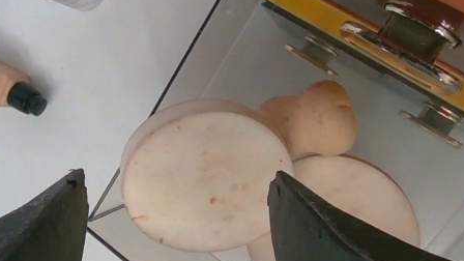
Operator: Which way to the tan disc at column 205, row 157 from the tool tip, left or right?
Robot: right
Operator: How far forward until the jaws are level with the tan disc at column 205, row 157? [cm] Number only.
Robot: 4.2
